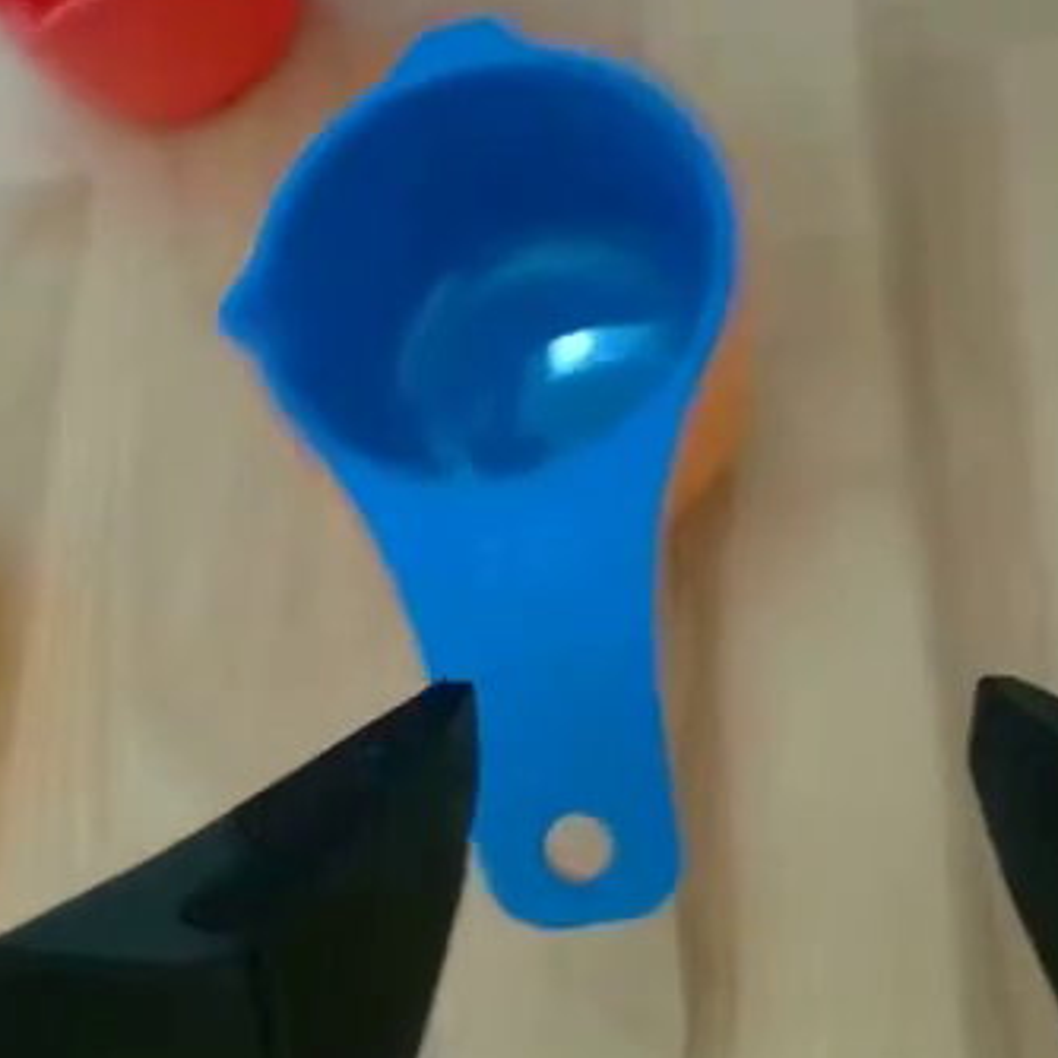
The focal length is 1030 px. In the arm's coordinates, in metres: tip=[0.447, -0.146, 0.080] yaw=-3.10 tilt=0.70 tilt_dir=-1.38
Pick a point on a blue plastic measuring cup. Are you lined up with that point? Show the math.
Blue plastic measuring cup: at (505, 362)
Spot straight below the gripper: (746, 814)
Gap right in the picture ≈ -0.044 m
Gap up in the picture ≈ 0.087 m
Picture right, in the arm's axes = (cos(yaw), sin(yaw)) = (cos(-3.10), sin(-3.10)) = (-0.999, -0.042)
Picture up, in the arm's axes = (-sin(yaw), cos(yaw)) = (0.042, -0.999)
Move = gap right × picture right + gap up × picture up = -0.044 × (-0.999, -0.042) + 0.087 × (0.042, -0.999) = (0.048, -0.085) m
Goal = tip + move = (0.447, -0.146) + (0.048, -0.085) = (0.495, -0.231) m
Length of the move = √(0.048² + (-0.085)²) = 0.098 m
Lined up (within 0.02 m)? 0.098 ≥ 0.02, so no
